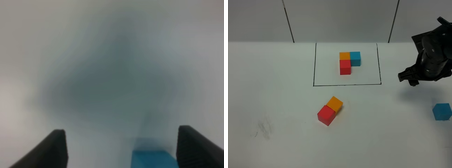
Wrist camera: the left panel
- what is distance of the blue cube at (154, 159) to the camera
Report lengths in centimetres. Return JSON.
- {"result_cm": 20.5}
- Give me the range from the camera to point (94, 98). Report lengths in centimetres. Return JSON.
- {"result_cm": 19.5}
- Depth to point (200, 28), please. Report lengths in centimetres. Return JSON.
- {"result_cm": 21.1}
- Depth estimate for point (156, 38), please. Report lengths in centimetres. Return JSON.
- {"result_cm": 20.2}
